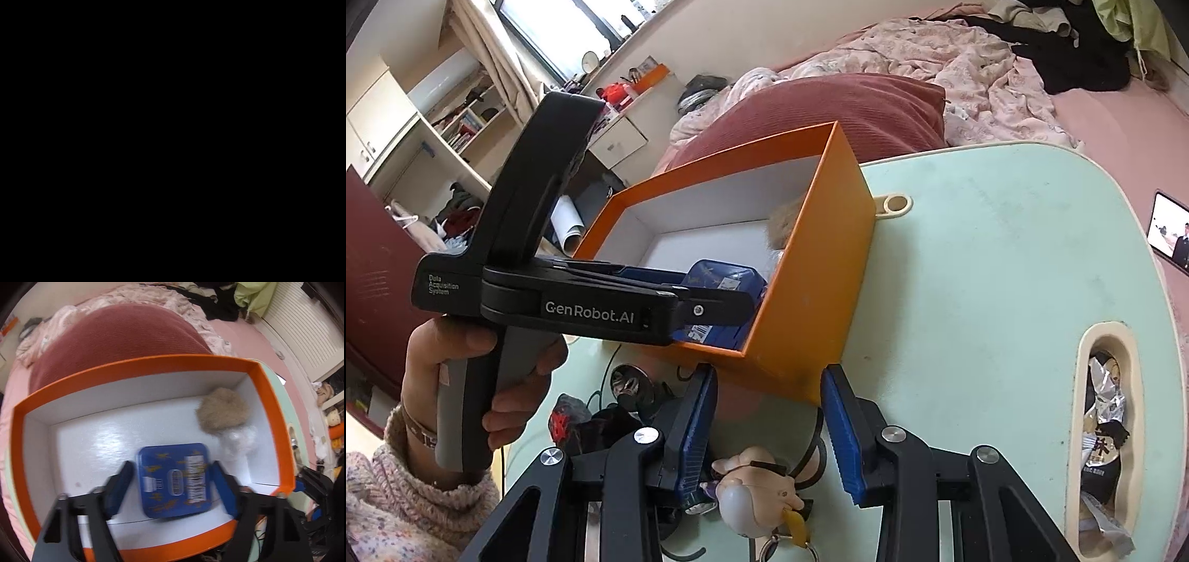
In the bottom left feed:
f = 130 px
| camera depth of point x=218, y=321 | 52.4 centimetres. |
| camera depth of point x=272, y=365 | 49.9 centimetres. |
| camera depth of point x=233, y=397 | 13.5 centimetres. |
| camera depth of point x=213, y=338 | 40.3 centimetres. |
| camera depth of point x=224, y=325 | 51.8 centimetres. |
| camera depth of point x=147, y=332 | 14.0 centimetres. |
